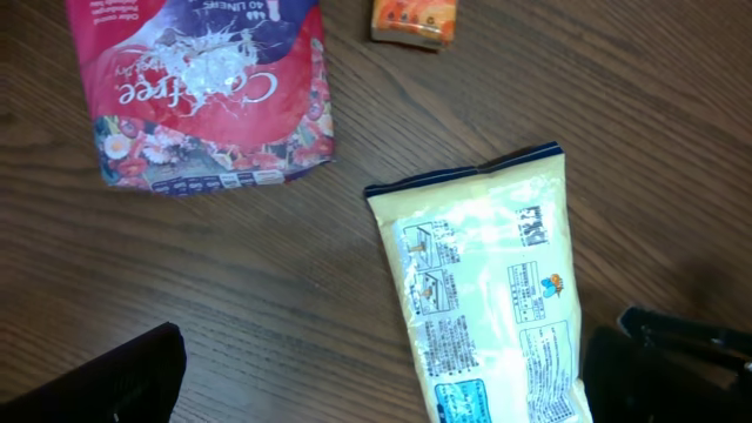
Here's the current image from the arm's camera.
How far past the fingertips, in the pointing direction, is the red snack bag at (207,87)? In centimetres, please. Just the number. 13.6
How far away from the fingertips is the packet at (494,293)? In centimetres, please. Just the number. 17.9
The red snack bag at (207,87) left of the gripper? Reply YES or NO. YES
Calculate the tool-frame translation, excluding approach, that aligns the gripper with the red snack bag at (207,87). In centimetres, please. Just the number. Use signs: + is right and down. -8.8, -4.3
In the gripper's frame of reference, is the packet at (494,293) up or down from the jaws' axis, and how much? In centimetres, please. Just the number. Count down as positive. 8.9
